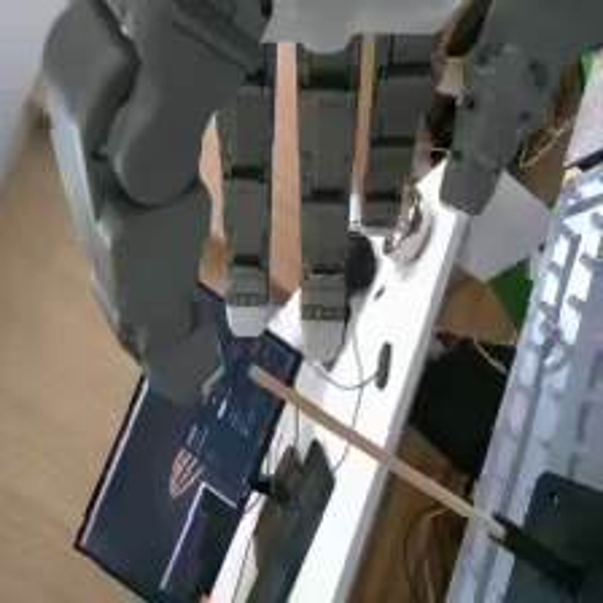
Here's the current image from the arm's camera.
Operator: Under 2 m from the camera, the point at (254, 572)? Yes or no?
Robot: Yes.
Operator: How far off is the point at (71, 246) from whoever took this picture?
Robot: ~2.48 m.
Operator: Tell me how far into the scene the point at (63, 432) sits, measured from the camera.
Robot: ~2.37 m.
